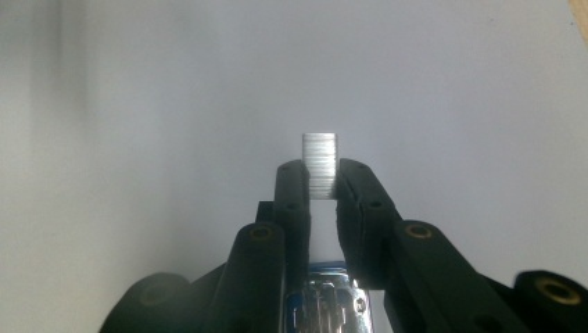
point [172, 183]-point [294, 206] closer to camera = point [294, 206]
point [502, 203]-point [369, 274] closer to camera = point [369, 274]
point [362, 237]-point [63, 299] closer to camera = point [362, 237]
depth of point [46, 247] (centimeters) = 18.3
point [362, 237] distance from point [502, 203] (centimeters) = 15.1
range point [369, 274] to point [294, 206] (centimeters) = 2.6
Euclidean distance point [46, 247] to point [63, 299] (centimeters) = 3.3
